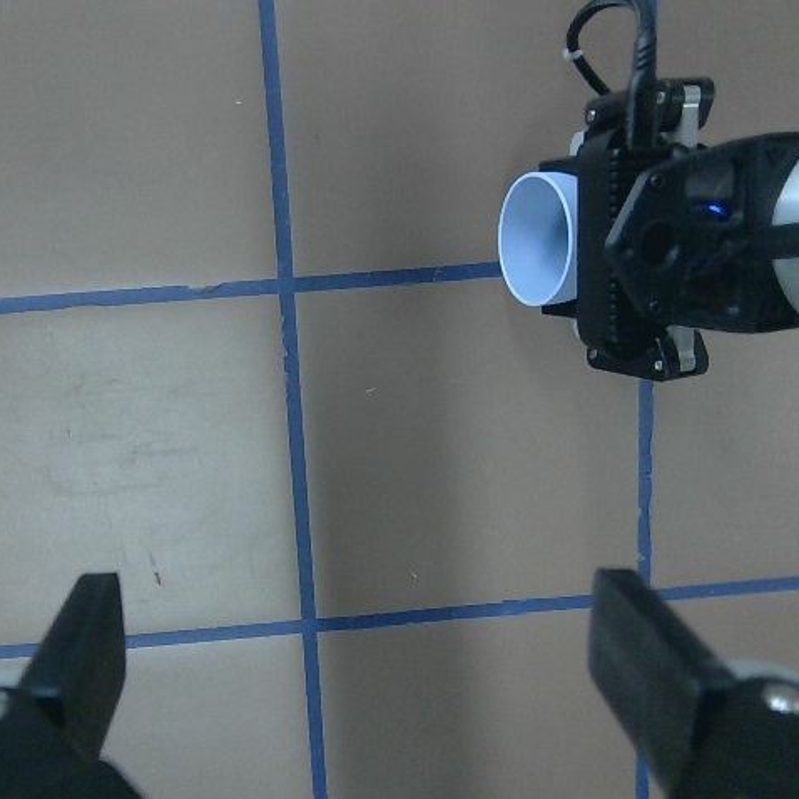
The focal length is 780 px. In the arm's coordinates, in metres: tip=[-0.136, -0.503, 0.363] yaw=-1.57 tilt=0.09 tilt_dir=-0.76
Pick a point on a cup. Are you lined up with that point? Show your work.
Cup: pixel (540, 239)
Going straight down, the gripper lands at: (297, 379)
Error right in the picture ≈ 0.136 m
Error up in the picture ≈ 0.085 m
Picture right, in the arm's axes = (cos(yaw), sin(yaw)) = (cos(-1.57), sin(-1.57)) = (0.001, -1.000)
Picture up, in the arm's axes = (-sin(yaw), cos(yaw)) = (1.000, 0.001)
Move = error right × picture right + error up × picture up = 0.136 × (0.001, -1.000) + 0.085 × (1.000, 0.001) = (0.085, -0.136) m
Goal = tip + move = (-0.136, -0.503) + (0.085, -0.136) = (-0.051, -0.639) m
Distance to move = √(0.085² + (-0.136)²) = 0.160 m
Lined up (within 0.02 m)? 0.160 ≥ 0.02, so no
